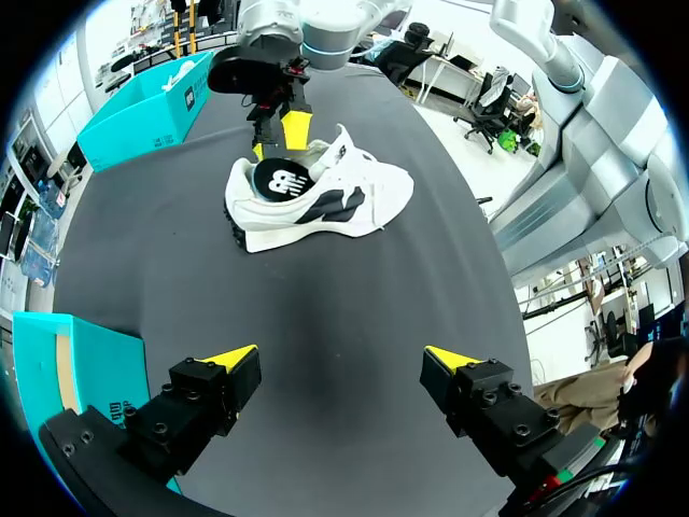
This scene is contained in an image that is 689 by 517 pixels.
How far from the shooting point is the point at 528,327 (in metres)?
1.297

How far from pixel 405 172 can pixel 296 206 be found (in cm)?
20.1

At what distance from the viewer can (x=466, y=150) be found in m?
2.066

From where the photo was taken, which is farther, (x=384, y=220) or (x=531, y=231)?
(x=531, y=231)

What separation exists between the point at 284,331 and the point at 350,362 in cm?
9.0

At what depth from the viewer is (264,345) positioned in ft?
0.829

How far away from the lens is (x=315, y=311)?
28.3 centimetres

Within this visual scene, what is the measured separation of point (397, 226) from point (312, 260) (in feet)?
0.506

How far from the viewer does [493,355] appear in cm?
30.9

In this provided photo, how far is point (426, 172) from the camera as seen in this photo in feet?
1.476

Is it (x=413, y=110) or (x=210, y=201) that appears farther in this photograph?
(x=413, y=110)

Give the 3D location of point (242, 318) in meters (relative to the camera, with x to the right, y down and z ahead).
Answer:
(-0.125, 0.068, 0.259)

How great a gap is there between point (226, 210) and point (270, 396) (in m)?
0.232

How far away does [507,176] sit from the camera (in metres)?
2.145

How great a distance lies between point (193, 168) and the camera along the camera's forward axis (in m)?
0.332

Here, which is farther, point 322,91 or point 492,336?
point 322,91

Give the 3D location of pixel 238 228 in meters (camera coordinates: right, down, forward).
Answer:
(-0.135, -0.045, 0.271)

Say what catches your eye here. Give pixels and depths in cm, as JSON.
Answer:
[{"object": "sneaker", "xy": [313, 194], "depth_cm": 25.1}]
